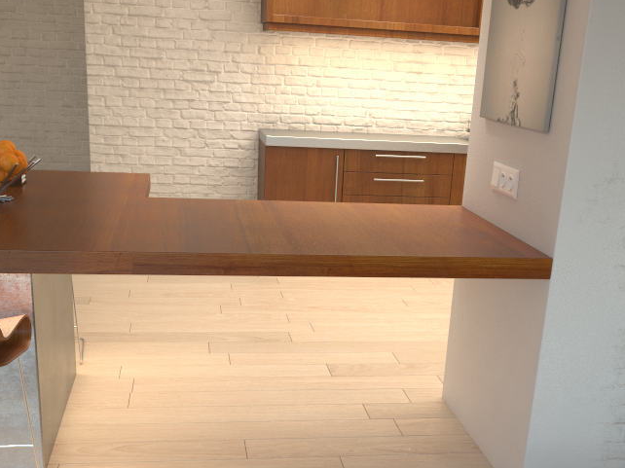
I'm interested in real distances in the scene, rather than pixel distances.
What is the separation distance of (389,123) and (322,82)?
2.13ft

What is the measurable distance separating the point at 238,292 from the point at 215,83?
6.79 ft

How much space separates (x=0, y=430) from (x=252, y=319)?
2.18m

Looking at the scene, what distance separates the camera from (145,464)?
318cm

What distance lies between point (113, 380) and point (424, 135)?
13.2 ft

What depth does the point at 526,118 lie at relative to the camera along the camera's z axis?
3057mm

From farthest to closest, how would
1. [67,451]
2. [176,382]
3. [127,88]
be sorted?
[127,88] > [176,382] > [67,451]

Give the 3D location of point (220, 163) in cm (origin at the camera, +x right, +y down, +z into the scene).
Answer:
(-75, -55, 708)

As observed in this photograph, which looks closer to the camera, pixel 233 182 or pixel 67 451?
pixel 67 451

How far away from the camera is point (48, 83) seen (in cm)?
826

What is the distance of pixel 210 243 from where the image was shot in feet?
9.15

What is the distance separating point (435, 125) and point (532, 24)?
4.24 m

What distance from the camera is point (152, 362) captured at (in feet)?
14.0

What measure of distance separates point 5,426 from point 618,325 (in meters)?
2.21

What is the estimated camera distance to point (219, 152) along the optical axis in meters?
7.06

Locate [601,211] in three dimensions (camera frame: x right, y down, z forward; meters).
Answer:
(0.96, -0.07, 2.82)

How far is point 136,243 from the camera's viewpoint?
8.98 ft

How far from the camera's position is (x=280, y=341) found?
4686 mm

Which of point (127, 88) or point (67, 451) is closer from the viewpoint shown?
point (67, 451)

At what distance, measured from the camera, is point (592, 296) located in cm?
288

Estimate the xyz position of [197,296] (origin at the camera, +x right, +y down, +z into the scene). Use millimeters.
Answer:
(-741, 405, 5482)

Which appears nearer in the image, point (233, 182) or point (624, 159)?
point (624, 159)

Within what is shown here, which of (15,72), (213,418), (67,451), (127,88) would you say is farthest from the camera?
(15,72)
